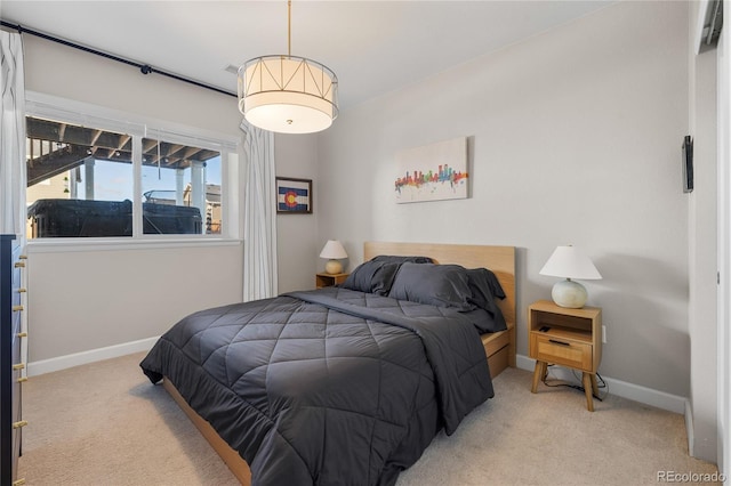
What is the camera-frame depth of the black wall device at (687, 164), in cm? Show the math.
Opposite edges: (687, 135), (687, 193)
Real size across the view ≈ 30.7 cm
Size in the image = 193 − 135 = 58 px
Focal length ≈ 340 px
Depth = focal length × real size / size in the image = 340 × 30.7 / 58 = 180.0 cm
